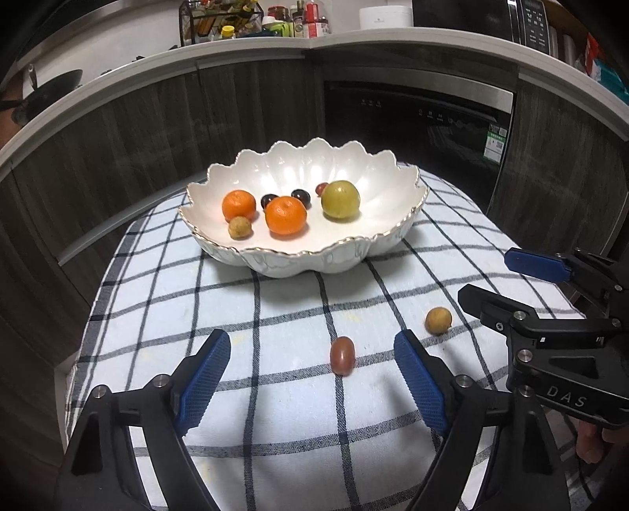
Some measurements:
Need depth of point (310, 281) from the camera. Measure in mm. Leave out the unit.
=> 235
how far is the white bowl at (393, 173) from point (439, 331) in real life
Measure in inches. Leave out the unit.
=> 9
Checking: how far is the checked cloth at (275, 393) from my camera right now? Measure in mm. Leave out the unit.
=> 155
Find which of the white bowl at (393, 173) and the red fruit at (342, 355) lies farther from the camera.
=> white bowl
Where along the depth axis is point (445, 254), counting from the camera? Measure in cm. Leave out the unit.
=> 25
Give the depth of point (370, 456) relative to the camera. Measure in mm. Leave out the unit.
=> 117
